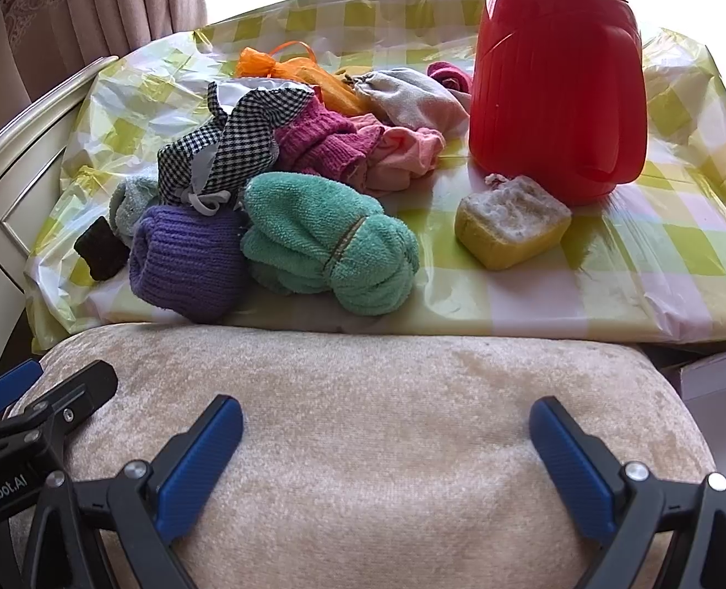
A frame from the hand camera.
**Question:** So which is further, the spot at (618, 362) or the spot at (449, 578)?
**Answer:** The spot at (618, 362)

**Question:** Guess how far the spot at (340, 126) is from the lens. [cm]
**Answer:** About 21.7cm

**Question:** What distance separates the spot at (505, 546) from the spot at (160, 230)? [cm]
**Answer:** About 19.5cm

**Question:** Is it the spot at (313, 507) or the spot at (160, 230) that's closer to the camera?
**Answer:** The spot at (313, 507)

